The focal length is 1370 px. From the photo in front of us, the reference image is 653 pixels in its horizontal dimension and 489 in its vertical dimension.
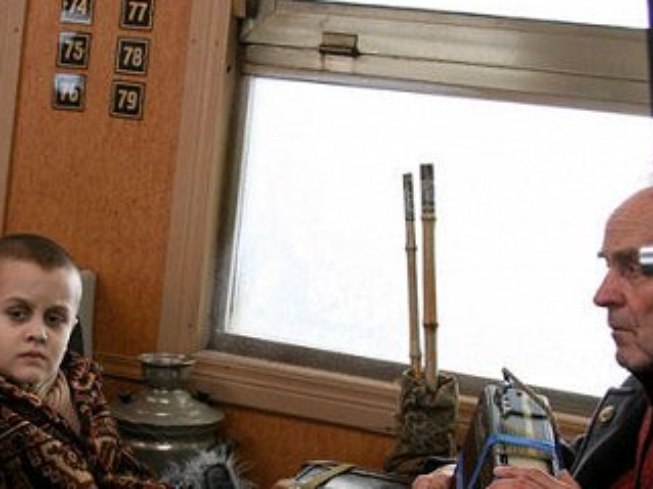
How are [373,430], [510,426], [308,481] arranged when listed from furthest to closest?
[373,430] → [308,481] → [510,426]

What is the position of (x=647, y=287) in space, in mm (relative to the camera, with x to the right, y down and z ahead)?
(436, 59, 1890)

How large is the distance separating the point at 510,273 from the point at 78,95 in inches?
43.9

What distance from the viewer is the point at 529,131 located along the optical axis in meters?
3.12

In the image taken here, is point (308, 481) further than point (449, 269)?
No

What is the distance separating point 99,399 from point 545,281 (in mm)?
1114

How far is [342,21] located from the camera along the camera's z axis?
319 cm

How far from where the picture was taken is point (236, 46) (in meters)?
3.25

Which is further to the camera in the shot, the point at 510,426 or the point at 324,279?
the point at 324,279

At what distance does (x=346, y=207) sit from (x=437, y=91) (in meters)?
0.35

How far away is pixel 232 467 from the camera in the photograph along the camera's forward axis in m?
2.99

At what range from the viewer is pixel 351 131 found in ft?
10.7

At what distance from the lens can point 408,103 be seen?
3211 mm

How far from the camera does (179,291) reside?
3235mm

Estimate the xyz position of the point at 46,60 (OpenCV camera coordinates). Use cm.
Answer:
(-69, -45, 332)

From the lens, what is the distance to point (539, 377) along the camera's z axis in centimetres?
313

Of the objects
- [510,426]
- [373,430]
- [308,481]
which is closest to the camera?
[510,426]

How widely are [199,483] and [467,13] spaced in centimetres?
120

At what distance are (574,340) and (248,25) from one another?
1.05 m

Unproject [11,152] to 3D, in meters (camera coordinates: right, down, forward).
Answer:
(-0.78, -0.23, 3.36)

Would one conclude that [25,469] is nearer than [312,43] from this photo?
Yes

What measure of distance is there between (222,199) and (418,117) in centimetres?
51

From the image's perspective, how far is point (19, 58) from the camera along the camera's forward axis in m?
3.34
